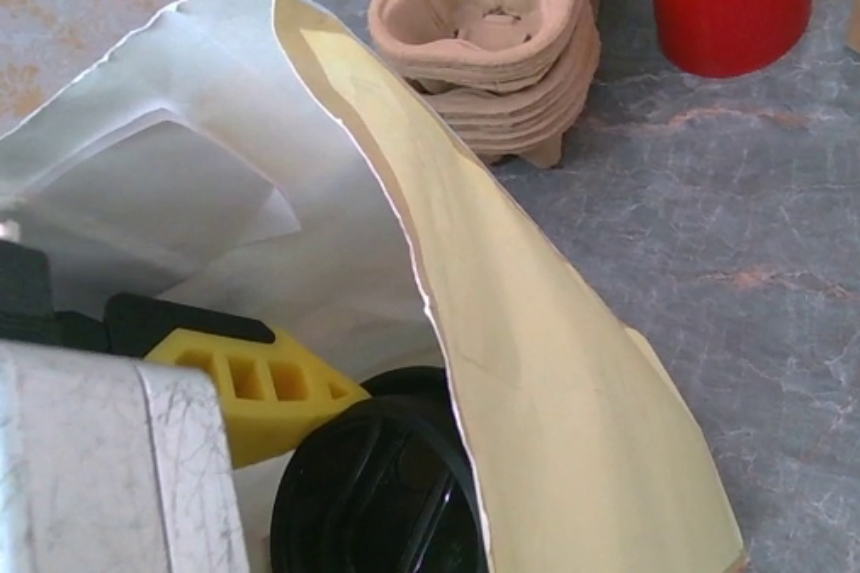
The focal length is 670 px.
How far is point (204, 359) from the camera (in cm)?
14.7
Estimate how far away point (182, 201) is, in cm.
13.5
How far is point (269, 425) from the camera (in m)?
0.155
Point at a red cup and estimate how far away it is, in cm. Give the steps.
Location: (729, 17)
Edges: (656, 20), (808, 20)
Size in pixels = 808 − 656 = 152 px
Physical size ≈ 8.6 cm
Depth = focal length × physical size ÷ size in pixels = 670 × 8.6 ÷ 152 = 37.9 cm
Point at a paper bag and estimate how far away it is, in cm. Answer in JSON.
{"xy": [242, 165], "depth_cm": 13.3}
